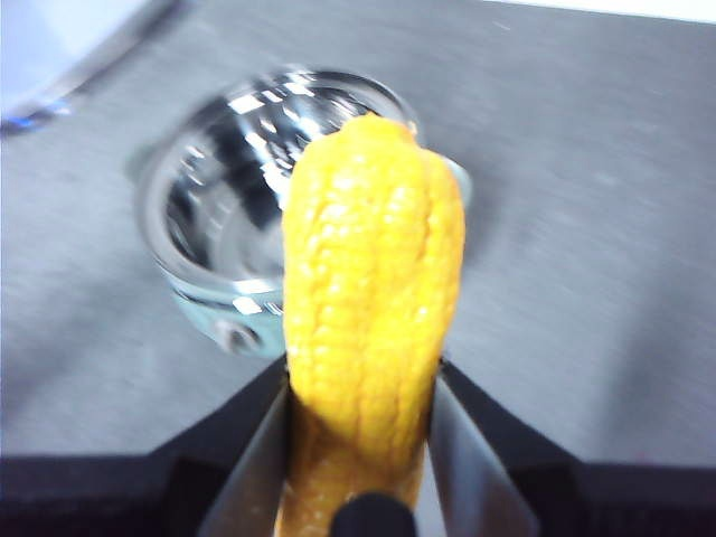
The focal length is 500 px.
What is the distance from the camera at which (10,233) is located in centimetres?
61.9

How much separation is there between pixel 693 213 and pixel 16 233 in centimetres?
73.9

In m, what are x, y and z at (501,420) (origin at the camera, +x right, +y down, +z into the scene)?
(0.025, 0.029, 0.095)

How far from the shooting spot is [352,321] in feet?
0.329

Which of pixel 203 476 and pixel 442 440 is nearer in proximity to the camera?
pixel 203 476

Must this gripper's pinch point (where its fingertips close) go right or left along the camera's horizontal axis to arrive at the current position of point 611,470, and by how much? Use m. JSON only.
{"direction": "right", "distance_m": 0.028}

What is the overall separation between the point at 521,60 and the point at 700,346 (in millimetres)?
390

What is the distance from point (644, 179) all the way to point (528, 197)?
0.108 metres

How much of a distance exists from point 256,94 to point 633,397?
401 mm

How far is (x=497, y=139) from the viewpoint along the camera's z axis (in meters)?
0.552

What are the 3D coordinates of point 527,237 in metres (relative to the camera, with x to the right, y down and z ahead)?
(0.151, -0.028, 0.476)

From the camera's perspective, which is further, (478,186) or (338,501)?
(478,186)

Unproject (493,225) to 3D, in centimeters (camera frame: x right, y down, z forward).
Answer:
(12.3, -4.0, 49.1)

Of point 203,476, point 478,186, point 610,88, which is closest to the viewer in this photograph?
point 203,476

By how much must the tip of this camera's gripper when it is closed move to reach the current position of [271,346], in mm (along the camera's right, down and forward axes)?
(-75, 32, 267)

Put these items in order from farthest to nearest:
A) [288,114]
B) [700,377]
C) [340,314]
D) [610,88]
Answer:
[610,88], [288,114], [700,377], [340,314]

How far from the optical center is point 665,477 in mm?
59

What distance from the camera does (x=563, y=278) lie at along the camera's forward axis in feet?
1.465

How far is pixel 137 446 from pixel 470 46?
1.935 ft

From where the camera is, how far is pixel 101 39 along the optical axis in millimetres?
841

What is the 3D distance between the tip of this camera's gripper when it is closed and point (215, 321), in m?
0.278

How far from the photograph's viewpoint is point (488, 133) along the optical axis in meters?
0.560

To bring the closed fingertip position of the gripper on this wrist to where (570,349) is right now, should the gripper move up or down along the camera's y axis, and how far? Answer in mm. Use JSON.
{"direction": "down", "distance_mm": 37}

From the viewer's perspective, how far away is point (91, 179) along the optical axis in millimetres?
647

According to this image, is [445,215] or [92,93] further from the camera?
[92,93]

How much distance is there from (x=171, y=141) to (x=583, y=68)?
461 mm

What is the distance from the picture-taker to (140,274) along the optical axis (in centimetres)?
54.4
